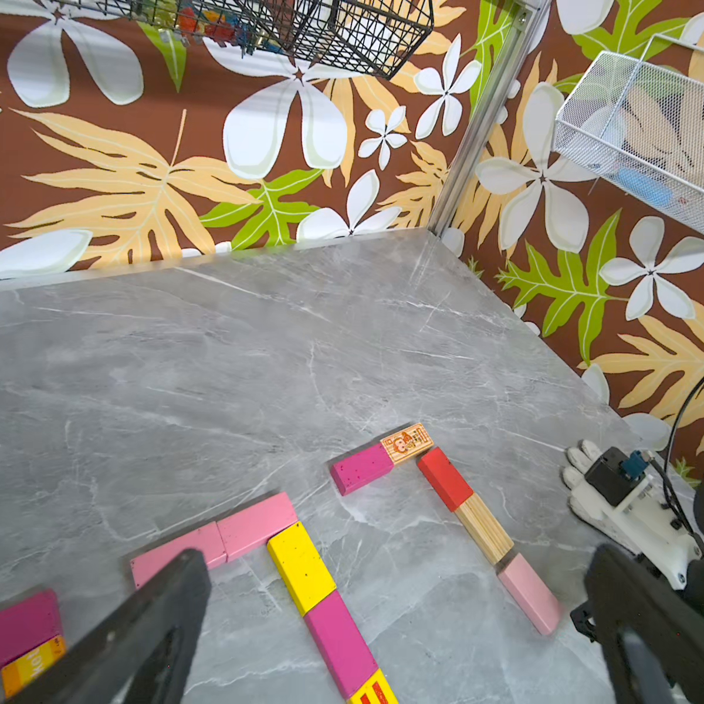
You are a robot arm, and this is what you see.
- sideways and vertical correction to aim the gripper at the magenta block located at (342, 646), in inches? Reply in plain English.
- The end effector points straight at the magenta block located at (342, 646) after shifting 1.6 in left and 9.2 in down.
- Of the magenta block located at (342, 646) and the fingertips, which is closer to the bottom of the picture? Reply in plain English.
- The magenta block located at (342, 646) is closer to the bottom edge than the fingertips.
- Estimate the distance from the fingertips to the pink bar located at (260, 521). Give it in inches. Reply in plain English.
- The pink bar located at (260, 521) lies roughly 10.9 in from the fingertips.
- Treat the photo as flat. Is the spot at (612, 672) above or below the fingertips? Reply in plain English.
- The spot at (612, 672) appears below the fingertips in the photo.
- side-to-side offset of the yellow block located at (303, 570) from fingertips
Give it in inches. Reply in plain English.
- To line the gripper up with the yellow block located at (303, 570), it needs to move 3.0 in left.
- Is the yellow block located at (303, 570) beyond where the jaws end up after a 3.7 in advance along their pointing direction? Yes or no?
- Yes.
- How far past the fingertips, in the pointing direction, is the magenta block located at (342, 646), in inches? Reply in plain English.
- The fingertips would come level with the magenta block located at (342, 646) after a forward move of 4.2 in.
